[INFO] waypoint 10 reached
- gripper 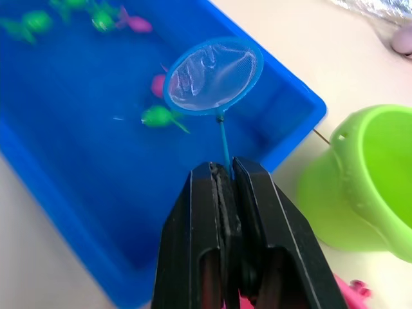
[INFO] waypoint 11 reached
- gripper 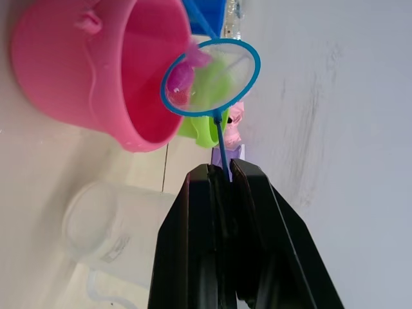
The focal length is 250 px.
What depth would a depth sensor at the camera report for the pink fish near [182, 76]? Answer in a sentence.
The pink fish near [182, 76] lies at roughly 17.2 centimeters from the camera.
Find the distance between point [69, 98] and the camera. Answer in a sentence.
Along the camera's viewing axis, point [69, 98] is 13.7 centimeters out.
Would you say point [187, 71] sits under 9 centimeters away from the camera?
no
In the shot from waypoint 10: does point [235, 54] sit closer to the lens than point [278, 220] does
no
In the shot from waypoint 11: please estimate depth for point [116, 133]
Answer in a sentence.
Relative to the camera, point [116, 133] sits at a depth of 14.3 centimeters.
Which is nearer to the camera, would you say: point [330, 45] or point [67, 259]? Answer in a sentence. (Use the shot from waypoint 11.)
Of point [330, 45] and point [67, 259], the shallower in depth is point [67, 259].
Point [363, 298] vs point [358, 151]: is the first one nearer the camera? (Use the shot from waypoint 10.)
no
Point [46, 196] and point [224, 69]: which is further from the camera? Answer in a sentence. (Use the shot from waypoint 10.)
Between point [224, 69] and point [46, 196], the one that lies farther from the camera is point [224, 69].
